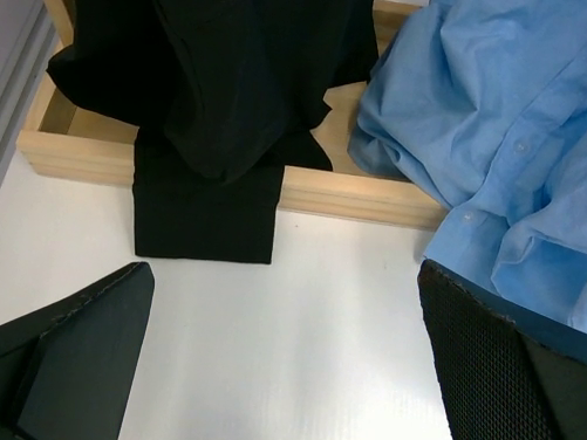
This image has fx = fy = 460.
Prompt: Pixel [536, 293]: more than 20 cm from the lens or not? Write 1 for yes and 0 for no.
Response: 1

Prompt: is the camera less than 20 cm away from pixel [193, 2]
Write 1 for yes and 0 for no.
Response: 1

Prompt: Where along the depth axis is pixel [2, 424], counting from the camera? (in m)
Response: About 0.072 m.

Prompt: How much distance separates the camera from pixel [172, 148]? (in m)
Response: It's about 0.362 m away.

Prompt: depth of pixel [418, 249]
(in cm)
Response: Depth: 42.0 cm.

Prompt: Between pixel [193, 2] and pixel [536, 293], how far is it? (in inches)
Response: It's about 11.9 in.

